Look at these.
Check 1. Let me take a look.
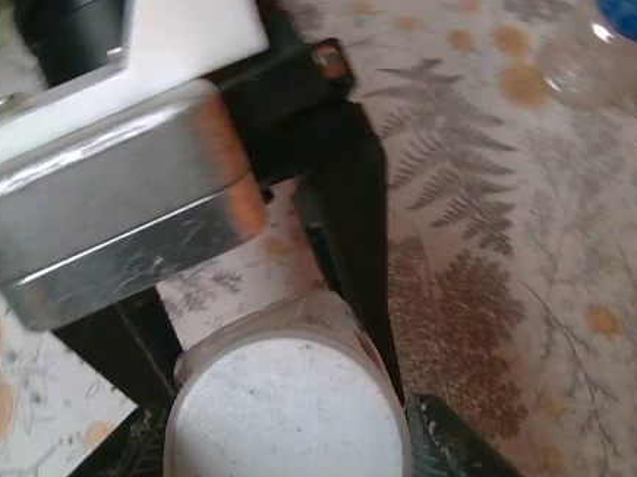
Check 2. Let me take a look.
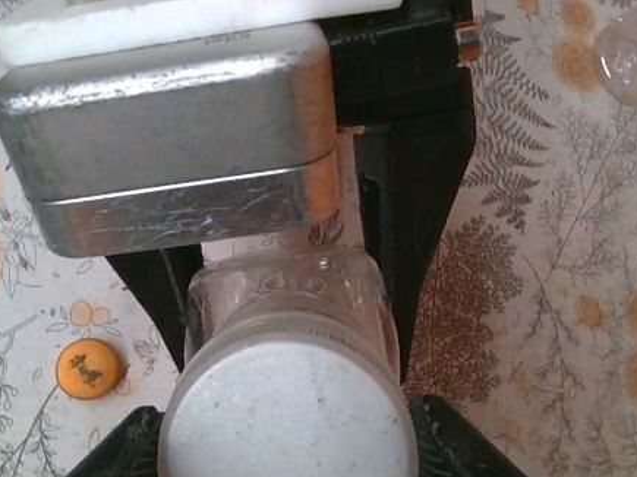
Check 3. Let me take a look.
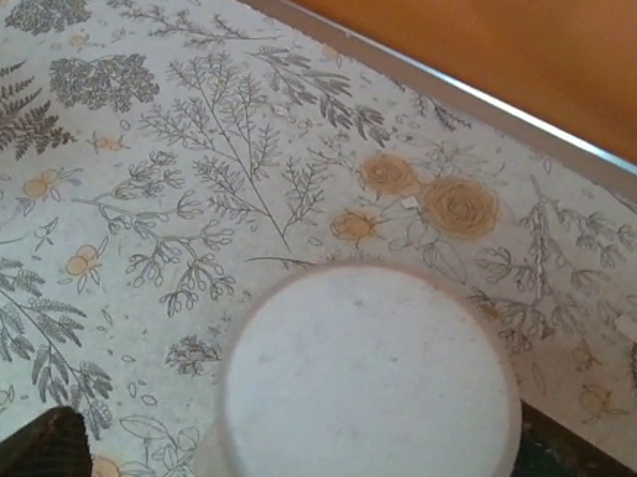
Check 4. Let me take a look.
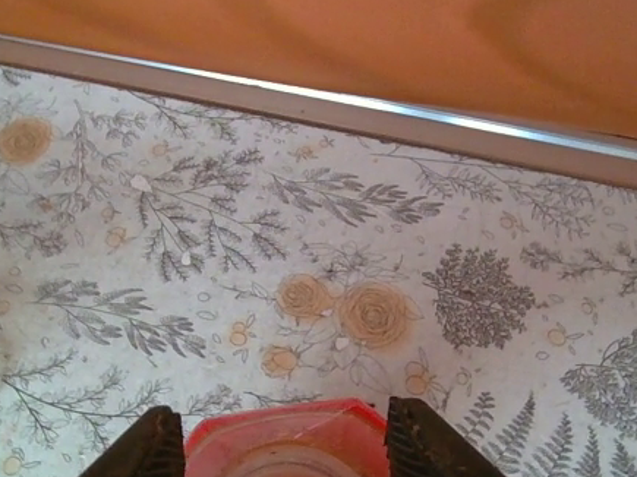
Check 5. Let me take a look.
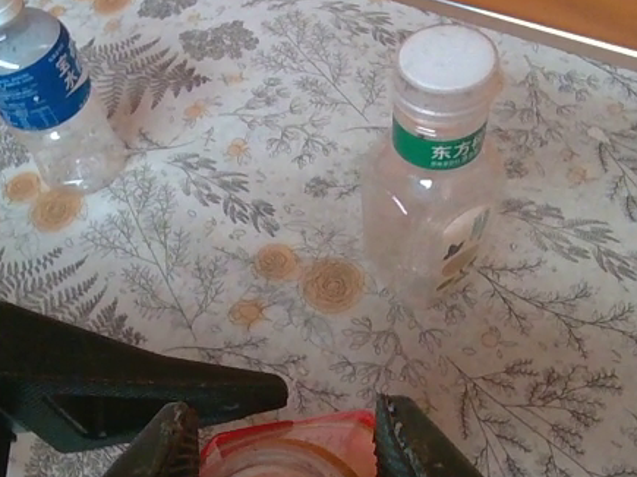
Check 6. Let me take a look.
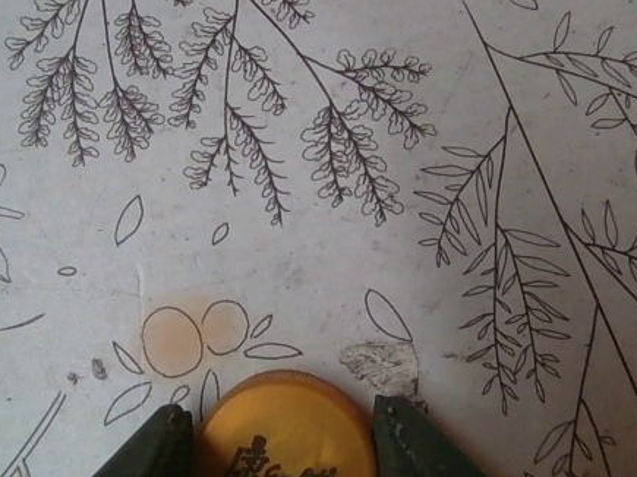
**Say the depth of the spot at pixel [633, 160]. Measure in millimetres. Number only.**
111

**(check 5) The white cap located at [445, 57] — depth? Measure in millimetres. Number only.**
223

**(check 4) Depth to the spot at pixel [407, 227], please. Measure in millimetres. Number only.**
346

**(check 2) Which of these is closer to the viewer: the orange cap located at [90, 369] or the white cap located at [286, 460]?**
white cap

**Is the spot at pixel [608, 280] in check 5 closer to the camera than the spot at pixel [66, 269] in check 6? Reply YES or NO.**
NO.

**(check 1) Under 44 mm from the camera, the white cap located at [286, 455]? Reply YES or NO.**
NO.

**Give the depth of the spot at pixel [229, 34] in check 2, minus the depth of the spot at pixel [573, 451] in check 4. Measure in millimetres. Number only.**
-220

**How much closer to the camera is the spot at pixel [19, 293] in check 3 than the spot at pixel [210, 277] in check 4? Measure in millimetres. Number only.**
73

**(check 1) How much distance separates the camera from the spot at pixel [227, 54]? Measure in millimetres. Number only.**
83

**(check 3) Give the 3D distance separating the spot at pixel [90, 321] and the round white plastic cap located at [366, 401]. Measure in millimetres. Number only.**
209

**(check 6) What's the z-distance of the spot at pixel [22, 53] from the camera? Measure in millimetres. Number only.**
111

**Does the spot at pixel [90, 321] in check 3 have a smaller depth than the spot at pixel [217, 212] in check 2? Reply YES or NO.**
NO.

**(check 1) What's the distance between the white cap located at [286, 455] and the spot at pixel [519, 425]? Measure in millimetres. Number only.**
276

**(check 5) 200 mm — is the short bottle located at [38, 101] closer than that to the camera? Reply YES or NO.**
NO.

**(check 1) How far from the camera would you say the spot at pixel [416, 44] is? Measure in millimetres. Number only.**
425

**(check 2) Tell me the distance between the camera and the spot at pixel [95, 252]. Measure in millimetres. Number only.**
73

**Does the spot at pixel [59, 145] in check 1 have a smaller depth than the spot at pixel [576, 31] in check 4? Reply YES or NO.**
YES.

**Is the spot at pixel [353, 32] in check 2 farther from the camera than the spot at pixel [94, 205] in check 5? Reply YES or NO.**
NO.

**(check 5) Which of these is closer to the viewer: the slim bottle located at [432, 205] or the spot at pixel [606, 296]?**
slim bottle located at [432, 205]

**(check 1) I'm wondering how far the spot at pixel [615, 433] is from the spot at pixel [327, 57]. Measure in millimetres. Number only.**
328

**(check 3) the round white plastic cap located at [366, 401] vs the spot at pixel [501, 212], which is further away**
spot at pixel [501, 212]

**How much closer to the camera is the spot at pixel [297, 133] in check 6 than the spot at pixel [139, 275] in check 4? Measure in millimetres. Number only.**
217

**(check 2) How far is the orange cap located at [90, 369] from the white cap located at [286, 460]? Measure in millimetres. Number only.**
216

